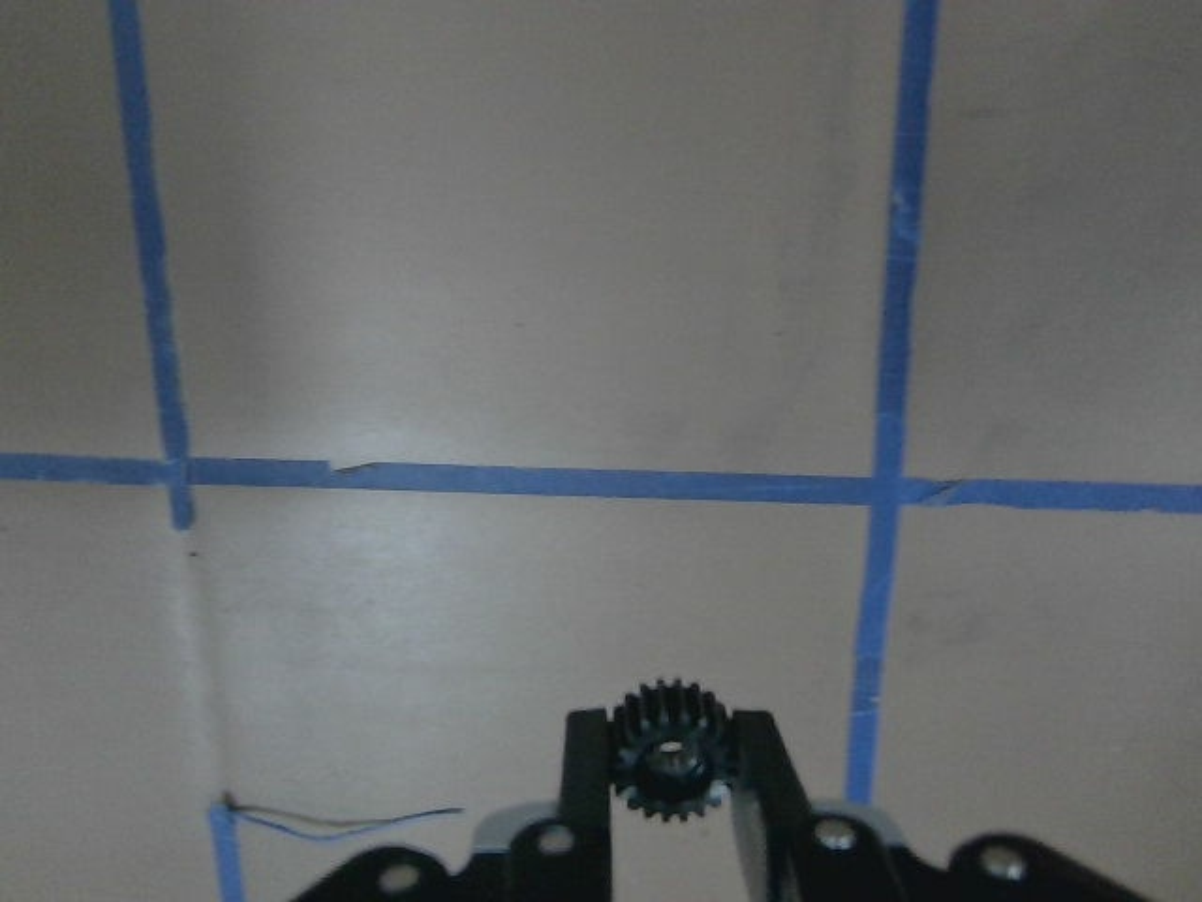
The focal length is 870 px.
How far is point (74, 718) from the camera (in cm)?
33.7
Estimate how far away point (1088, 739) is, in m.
0.316
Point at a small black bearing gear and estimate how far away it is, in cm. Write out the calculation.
Location: (673, 750)
Edge pixels: (670, 682), (675, 814)
Size in the image = sqrt((675 - 670)**2 + (814 - 682)**2) = 132 px
Real size ~ 2.1 cm
Distance from the camera = focal length * real size / size in the image = 870 * 2.1 / 132 = 13.8 cm
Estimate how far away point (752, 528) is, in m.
0.302
